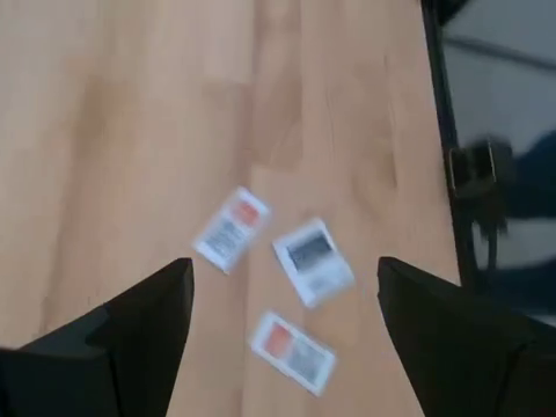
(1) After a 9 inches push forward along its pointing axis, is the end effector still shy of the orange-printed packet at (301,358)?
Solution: no
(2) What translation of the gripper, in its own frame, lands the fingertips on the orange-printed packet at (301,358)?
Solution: right by 25 millimeters, down by 142 millimeters, forward by 129 millimeters
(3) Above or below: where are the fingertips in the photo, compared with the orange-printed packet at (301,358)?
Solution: above
